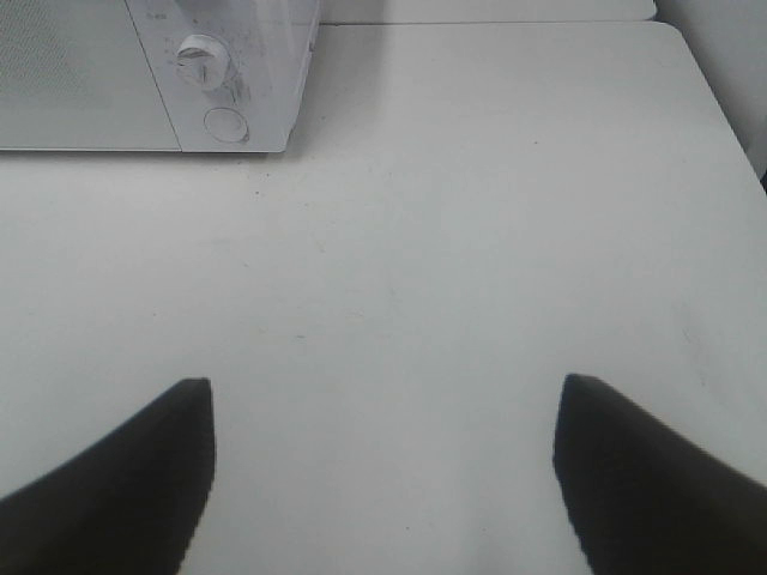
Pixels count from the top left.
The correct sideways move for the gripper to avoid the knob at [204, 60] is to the right.
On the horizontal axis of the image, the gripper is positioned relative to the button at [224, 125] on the right.
